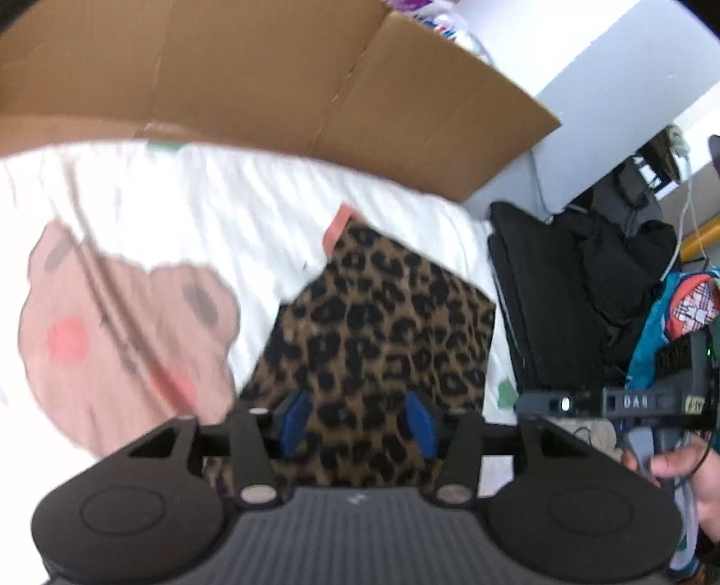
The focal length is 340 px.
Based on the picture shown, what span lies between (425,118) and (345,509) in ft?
1.11

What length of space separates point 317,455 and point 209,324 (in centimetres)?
10.5

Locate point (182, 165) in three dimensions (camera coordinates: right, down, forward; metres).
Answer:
(-0.161, -0.139, 0.257)

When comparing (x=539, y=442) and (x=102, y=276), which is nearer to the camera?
(x=539, y=442)

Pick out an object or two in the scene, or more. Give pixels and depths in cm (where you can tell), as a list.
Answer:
- white bed sheet [252,225]: 25.5 cm
- folded leopard-print garment [383,342]

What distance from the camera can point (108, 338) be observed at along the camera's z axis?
0.16 metres

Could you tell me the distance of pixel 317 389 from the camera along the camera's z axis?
0.697 ft

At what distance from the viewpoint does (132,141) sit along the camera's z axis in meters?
0.24

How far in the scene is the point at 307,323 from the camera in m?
0.23

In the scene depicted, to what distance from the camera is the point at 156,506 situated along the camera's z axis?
0.05 meters

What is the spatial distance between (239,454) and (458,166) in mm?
392

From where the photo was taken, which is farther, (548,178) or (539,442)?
(548,178)

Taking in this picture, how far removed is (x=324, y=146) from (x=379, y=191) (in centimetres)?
7.9

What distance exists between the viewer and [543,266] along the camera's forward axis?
39.9cm

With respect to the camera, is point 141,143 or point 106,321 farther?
point 141,143

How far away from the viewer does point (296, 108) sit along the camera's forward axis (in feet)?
0.89

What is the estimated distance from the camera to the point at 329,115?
0.918 feet

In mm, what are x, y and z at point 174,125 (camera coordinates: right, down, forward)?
(-177, -185, 251)
